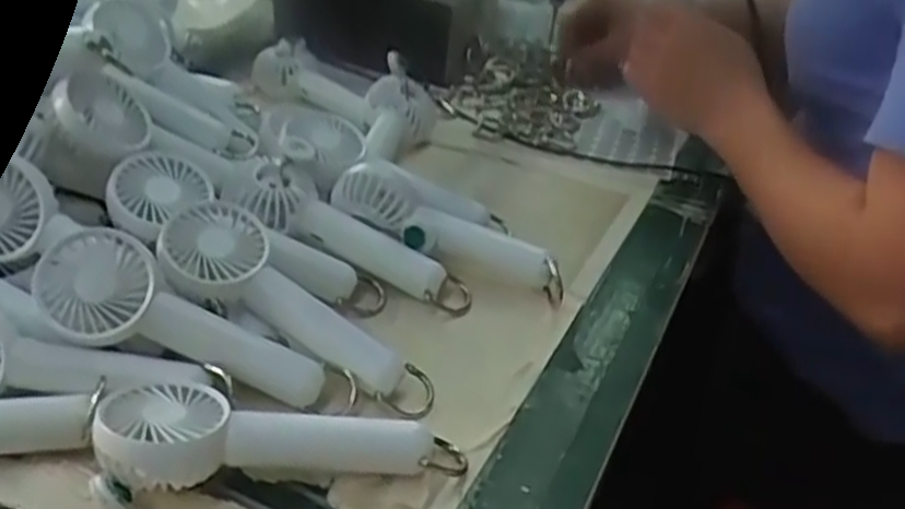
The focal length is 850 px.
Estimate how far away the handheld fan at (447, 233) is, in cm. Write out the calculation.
Edge pixels: (342, 173), (563, 293)
Physical size ≈ 15.7 cm
Size in the image = √((563 - 342)² + (293 - 173)²) = 251 px
Distance = focal length × physical size / size in the image = 850 × 15.7 / 251 = 53.2 cm
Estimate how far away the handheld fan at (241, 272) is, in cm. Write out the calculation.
Edge pixels: (157, 236), (433, 388)
Physical size ≈ 16.7 cm
Size in the image = √((433 - 157)² + (388 - 236)²) = 315 px
Distance = focal length × physical size / size in the image = 850 × 16.7 / 315 = 45.1 cm
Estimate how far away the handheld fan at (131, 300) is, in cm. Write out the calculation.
Edge pixels: (30, 287), (324, 372)
Physical size ≈ 15.2 cm
Size in the image = √((324 - 30)² + (372 - 287)²) = 306 px
Distance = focal length × physical size / size in the image = 850 × 15.2 / 306 = 42.2 cm
